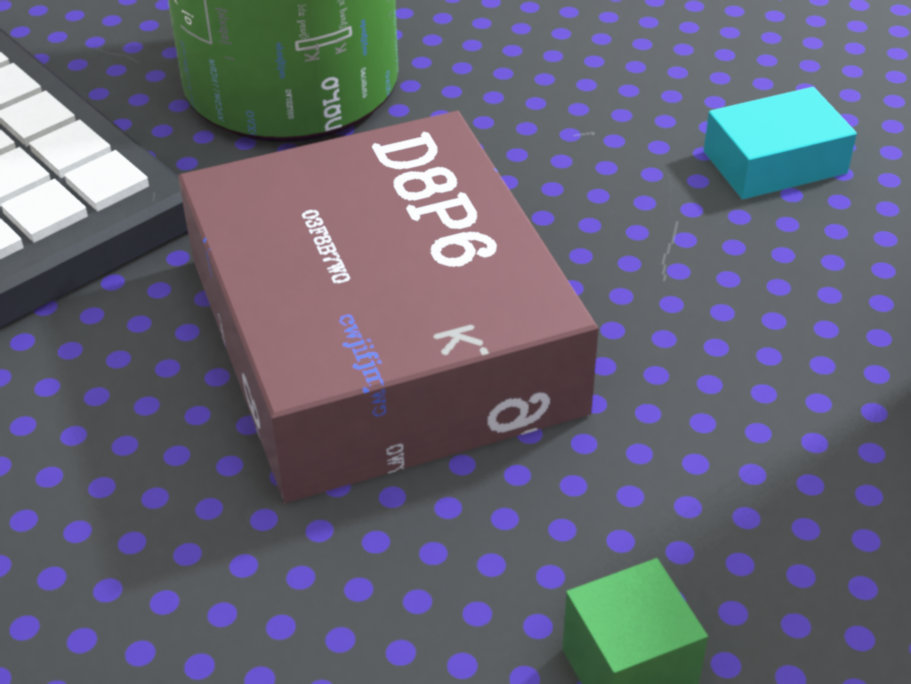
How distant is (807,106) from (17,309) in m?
0.225

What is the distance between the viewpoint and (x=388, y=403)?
0.319 metres

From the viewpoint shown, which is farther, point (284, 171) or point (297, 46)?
point (297, 46)

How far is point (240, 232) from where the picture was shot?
351 millimetres

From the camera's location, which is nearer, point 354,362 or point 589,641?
point 589,641

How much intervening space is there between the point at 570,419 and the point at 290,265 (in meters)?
0.076

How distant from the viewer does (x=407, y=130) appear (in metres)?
0.380

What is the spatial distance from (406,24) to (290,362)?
0.188 metres

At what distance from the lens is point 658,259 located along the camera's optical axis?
0.388 metres

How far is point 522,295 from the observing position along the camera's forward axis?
1.097 feet

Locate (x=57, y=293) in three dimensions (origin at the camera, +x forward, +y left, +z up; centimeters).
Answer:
(37.6, 10.4, 1.3)

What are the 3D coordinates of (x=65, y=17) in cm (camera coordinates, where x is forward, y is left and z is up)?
(47.7, 12.9, 10.7)

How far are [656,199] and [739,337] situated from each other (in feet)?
0.190

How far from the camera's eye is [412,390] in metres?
0.319

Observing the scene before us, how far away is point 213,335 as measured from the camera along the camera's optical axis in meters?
0.369

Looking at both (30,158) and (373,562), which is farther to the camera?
(30,158)

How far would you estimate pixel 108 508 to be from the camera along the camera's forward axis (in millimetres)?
329
